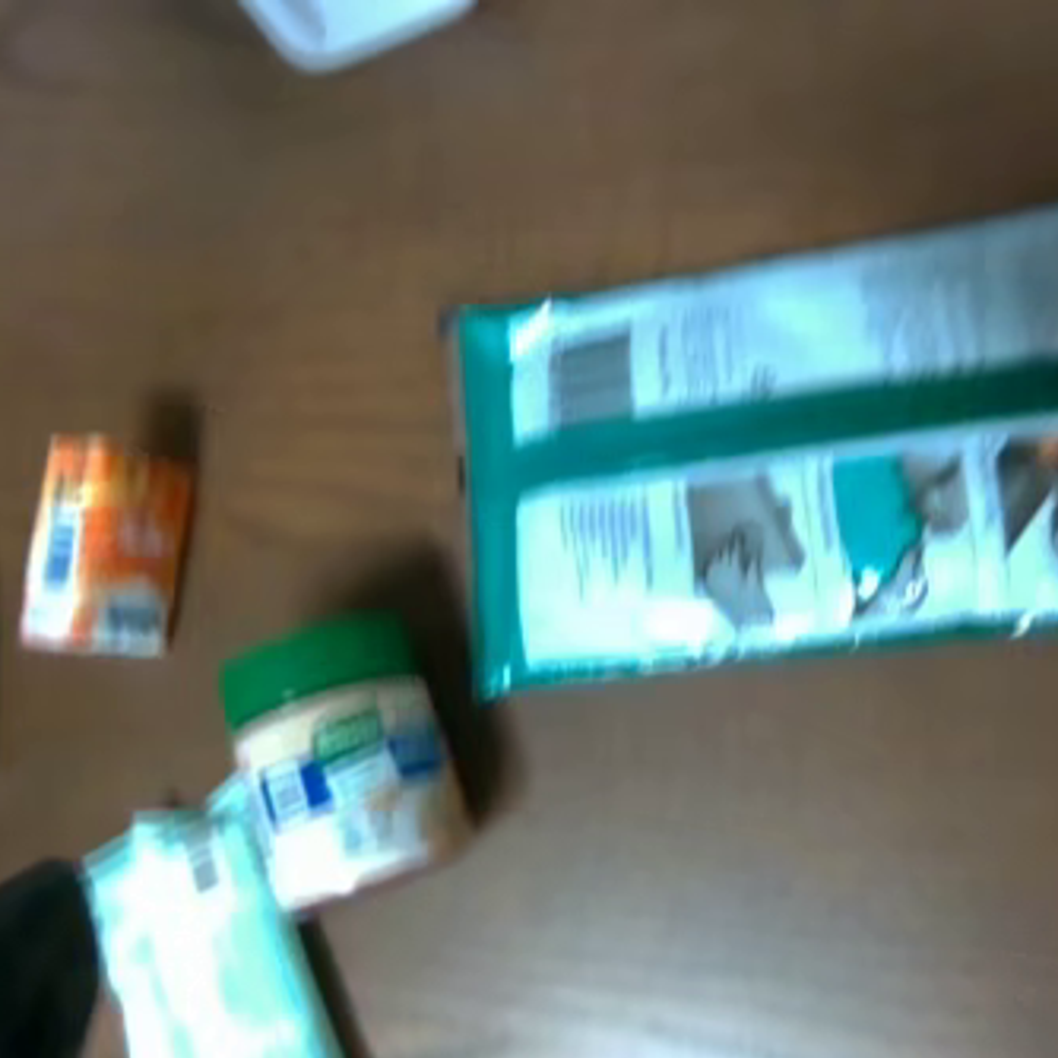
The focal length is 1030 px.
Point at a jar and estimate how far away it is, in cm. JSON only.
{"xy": [343, 761], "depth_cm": 31.6}
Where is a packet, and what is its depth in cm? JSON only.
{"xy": [118, 492], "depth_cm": 38.1}
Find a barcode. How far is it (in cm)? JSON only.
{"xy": [590, 365], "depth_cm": 36.1}
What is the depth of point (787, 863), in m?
0.333
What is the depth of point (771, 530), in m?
0.329
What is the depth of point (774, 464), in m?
0.332
